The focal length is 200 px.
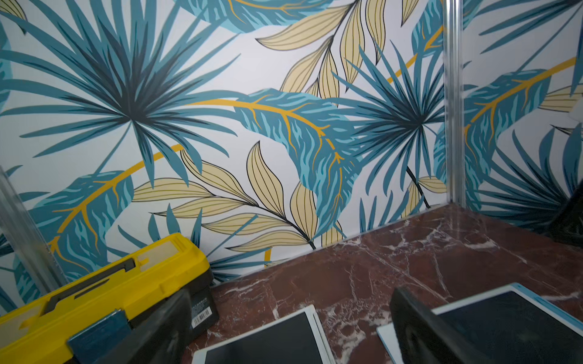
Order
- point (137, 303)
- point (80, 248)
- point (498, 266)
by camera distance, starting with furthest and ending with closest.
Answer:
point (80, 248)
point (498, 266)
point (137, 303)

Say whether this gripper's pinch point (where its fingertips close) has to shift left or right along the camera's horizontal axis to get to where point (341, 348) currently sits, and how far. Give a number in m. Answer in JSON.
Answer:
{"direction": "right", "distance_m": 0.088}

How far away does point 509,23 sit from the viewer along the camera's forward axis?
48.7cm

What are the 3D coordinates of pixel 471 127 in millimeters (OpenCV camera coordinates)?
(556, -156, 628)

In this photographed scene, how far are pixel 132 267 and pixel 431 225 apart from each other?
0.76 meters

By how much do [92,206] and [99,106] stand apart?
9.09 inches

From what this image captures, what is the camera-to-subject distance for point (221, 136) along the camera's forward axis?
546 mm

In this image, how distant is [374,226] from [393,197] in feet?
0.37

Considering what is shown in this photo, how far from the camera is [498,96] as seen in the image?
1.780 ft

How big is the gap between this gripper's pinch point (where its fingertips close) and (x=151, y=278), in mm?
391

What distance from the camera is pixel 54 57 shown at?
0.44 m

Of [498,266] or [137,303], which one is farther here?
[498,266]

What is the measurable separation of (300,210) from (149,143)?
43.8 centimetres

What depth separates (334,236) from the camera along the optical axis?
67.0cm

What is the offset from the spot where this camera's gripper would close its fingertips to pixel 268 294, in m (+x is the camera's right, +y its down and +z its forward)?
(-0.054, 0.212, 0.407)

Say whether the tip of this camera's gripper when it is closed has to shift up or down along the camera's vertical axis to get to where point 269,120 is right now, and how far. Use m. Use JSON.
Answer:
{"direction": "up", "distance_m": 0.208}

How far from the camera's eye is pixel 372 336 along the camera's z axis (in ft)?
1.18

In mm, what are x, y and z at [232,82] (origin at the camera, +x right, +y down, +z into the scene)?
(-151, -238, 528)

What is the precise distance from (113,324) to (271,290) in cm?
30.2

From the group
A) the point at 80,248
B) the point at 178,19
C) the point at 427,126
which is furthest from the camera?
the point at 427,126

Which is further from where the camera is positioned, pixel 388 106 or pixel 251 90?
pixel 388 106

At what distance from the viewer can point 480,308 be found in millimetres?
358

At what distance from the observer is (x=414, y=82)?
0.63 metres

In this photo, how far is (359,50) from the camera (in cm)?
58.0

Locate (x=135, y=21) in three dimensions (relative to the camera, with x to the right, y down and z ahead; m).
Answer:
(-0.351, -0.339, 0.462)

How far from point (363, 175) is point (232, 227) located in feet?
1.42

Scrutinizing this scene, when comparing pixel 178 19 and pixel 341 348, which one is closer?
pixel 341 348
